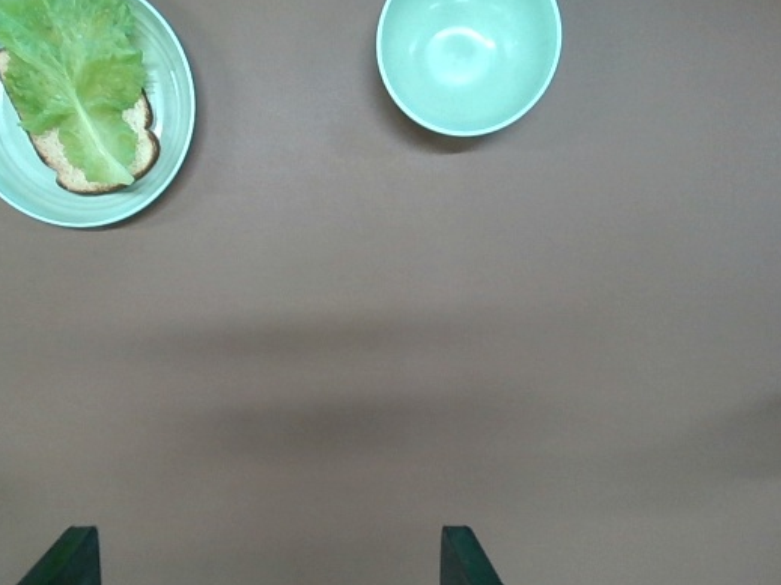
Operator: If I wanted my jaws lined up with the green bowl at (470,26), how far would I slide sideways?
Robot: 139 mm right to line up with the green bowl at (470,26).
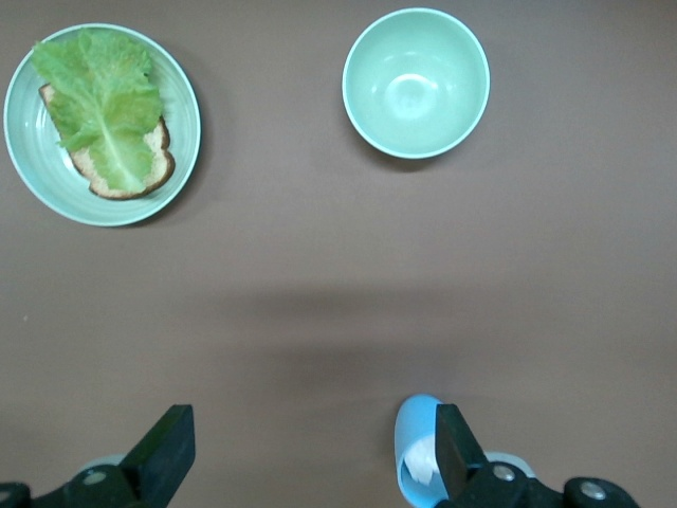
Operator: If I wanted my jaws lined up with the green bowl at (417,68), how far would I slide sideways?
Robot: 86 mm right to line up with the green bowl at (417,68).
